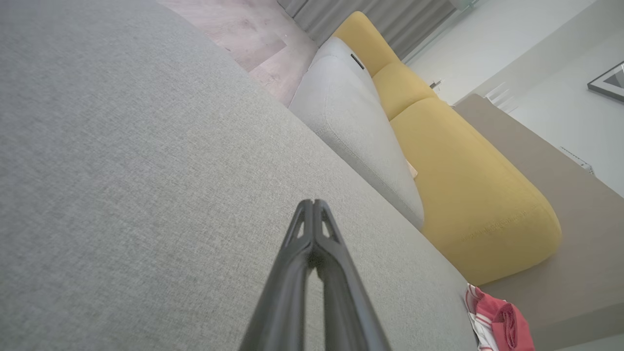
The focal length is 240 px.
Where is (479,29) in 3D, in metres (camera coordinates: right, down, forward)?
(1.613, -1.513, 2.206)

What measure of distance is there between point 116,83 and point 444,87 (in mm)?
2389

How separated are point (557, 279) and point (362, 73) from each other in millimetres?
1587

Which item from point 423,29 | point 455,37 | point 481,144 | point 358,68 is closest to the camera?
point 481,144

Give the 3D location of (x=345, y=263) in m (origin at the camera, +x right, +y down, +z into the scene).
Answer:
(0.010, 0.023, 0.070)

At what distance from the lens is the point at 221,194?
0.196m

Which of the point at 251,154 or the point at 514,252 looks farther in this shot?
the point at 514,252

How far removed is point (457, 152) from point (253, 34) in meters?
1.509

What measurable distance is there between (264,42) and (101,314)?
195.6cm

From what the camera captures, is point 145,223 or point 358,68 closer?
point 145,223

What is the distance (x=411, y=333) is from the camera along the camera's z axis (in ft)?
0.904

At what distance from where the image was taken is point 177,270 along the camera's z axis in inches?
5.73

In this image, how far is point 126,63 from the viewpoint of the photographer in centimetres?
20.8

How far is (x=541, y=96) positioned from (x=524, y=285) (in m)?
1.465

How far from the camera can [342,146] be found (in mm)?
659

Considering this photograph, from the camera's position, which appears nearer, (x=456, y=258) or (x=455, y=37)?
(x=456, y=258)

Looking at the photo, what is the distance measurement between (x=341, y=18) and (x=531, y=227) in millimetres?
3367

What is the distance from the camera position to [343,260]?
0.072 m

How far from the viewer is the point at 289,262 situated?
7.0 cm

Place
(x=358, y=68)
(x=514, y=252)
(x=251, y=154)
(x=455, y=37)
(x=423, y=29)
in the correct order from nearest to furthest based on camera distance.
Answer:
(x=251, y=154) < (x=514, y=252) < (x=358, y=68) < (x=455, y=37) < (x=423, y=29)

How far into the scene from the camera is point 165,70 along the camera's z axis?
237 millimetres

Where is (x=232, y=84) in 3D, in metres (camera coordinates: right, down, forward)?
(-0.107, -0.138, 0.319)

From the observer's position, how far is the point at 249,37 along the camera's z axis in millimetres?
1546
